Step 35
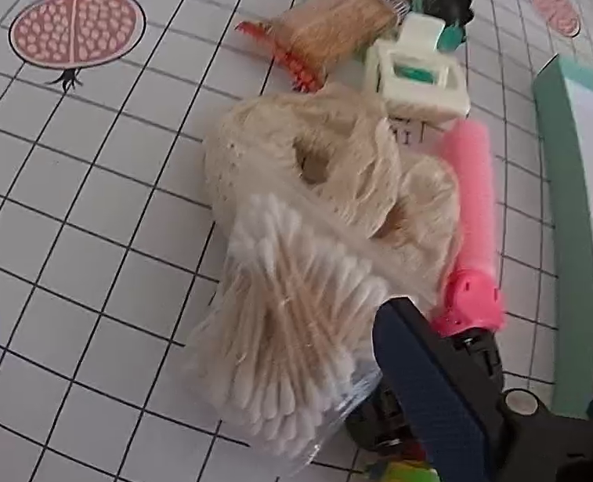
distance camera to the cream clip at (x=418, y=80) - 221 millimetres
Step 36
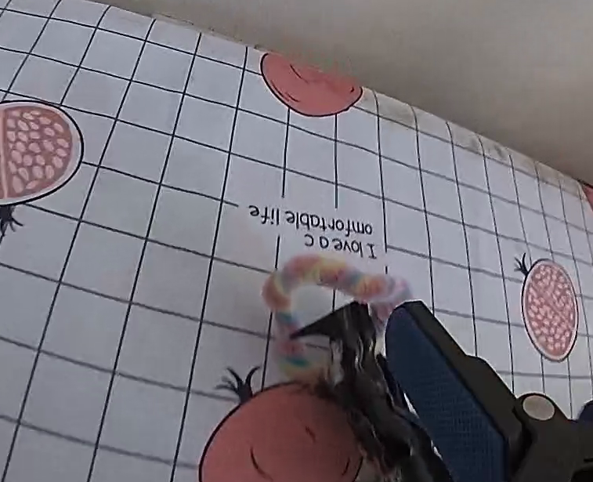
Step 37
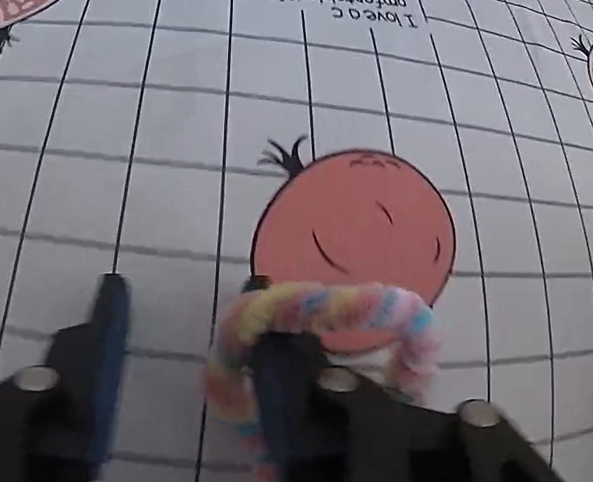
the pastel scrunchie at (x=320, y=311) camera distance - 104 millimetres
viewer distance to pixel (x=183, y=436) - 116 millimetres
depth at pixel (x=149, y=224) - 133 millimetres
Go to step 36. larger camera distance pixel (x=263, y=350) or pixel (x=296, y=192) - Pixel (x=296, y=192)
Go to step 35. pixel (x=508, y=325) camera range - 224 millimetres
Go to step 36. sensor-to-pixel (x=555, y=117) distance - 361 millimetres
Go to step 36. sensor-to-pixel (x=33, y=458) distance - 138 millimetres
